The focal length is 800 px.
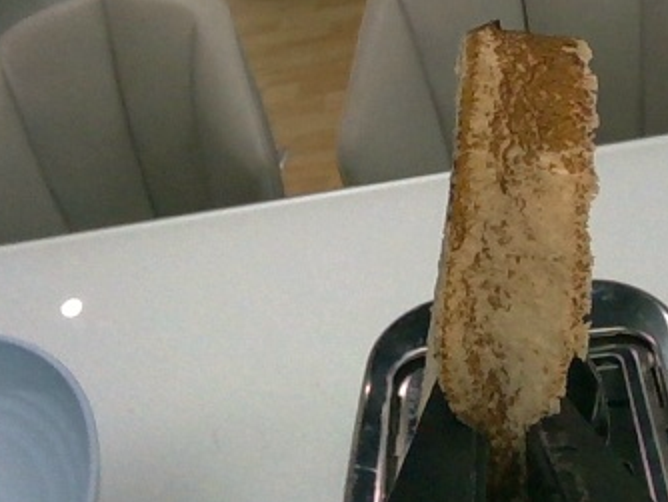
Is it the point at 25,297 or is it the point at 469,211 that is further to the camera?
the point at 25,297

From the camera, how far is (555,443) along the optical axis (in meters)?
0.08

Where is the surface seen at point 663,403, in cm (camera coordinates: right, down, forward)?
(13.7, 6.4, 32.8)

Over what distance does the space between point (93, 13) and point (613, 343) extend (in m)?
0.87

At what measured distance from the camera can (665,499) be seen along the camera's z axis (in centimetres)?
29.5

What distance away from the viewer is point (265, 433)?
62.0 centimetres

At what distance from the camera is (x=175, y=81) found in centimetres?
99.3

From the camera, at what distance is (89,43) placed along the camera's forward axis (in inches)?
40.28

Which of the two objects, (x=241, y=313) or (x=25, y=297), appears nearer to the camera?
(x=241, y=313)

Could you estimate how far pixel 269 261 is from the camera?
0.78m

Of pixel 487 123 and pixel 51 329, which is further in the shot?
pixel 51 329

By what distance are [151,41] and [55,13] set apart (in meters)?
0.15

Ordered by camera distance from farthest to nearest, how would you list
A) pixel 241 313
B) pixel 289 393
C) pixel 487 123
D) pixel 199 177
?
pixel 199 177, pixel 241 313, pixel 289 393, pixel 487 123

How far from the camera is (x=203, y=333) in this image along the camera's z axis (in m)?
0.73

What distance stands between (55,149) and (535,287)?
42.91 inches

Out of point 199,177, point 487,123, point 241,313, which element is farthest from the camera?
point 199,177

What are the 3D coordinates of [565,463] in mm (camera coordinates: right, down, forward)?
(22, 20, 77)

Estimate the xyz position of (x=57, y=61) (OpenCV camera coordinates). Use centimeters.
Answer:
(-35.6, -24.6, 103.4)

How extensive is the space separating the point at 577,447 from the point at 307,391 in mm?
570

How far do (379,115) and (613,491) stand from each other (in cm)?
83.0

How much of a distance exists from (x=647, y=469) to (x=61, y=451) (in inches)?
8.63

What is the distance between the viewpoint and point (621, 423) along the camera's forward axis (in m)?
0.33

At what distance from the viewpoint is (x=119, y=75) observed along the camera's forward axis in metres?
1.03
